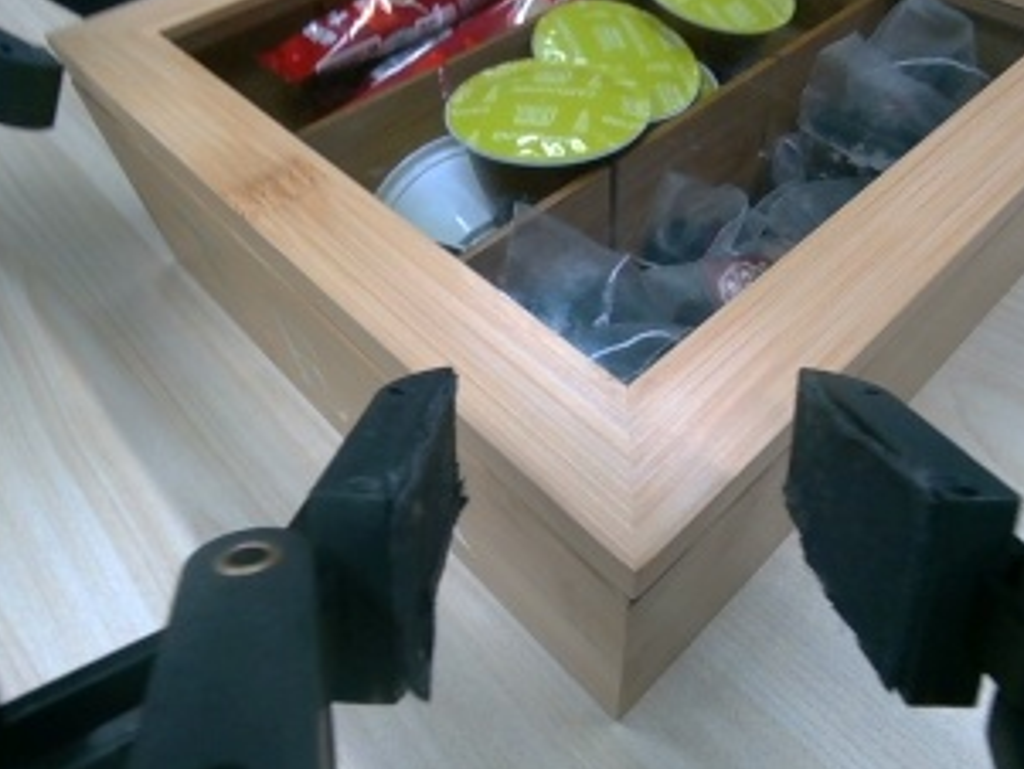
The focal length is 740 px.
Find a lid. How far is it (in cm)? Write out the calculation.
Pixel: (542, 113)
Edges: (447, 113), (648, 113)
Span in pixels = 648 - 447 = 201 px
True span ≈ 5.2 cm
Distance from the camera = focal length × true span / span in pixels = 740 × 5.2 / 201 = 19.1 cm
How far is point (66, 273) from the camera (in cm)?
27.7
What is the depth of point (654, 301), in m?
0.168
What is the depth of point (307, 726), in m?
0.048
